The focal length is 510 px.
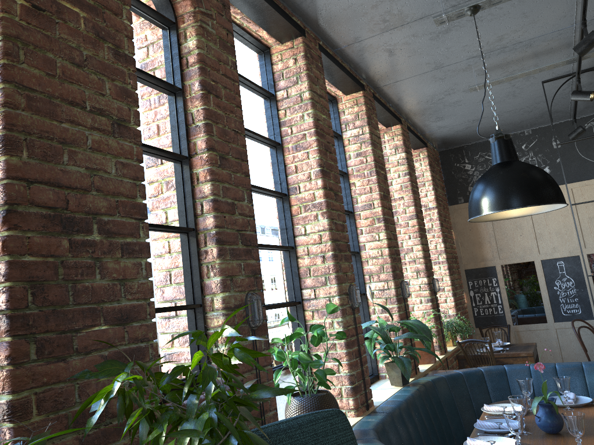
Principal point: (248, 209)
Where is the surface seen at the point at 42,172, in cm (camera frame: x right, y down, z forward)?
(-56, -10, 139)

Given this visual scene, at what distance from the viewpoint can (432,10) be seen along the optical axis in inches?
136

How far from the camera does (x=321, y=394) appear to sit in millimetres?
2656

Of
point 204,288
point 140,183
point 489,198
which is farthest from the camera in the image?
point 489,198

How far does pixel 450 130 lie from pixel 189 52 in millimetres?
4847

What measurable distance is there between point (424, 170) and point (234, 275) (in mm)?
4946

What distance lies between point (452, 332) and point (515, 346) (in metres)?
0.75

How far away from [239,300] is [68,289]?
2.83 feet

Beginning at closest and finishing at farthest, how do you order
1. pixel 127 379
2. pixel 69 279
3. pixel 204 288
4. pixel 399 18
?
pixel 127 379, pixel 69 279, pixel 204 288, pixel 399 18

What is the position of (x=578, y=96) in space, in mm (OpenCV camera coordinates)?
(2924, -1003, 4539)

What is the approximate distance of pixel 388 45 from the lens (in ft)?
12.7

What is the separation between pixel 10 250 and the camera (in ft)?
4.16

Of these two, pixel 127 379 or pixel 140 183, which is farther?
pixel 140 183

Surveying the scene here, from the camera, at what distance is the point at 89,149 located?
1561mm

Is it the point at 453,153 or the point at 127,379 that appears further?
the point at 453,153

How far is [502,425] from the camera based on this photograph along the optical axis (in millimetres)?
2903

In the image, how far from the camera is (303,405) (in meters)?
2.51

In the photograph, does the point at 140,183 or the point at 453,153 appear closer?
the point at 140,183

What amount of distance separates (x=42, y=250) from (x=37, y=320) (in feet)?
0.59

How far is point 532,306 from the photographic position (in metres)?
6.36

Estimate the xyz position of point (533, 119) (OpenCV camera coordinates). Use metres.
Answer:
(3.44, -1.09, 6.19)

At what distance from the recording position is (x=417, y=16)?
3510 mm

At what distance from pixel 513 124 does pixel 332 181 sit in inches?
162
